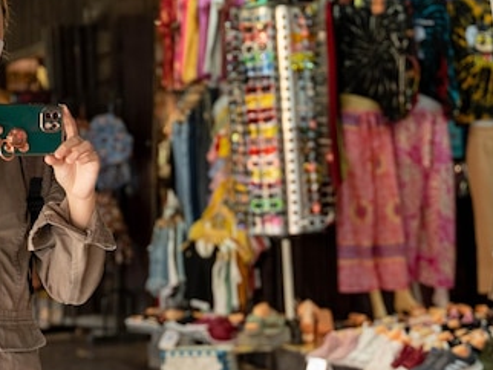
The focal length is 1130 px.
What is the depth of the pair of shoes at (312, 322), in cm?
668.8
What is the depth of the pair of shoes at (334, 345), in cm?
622.7
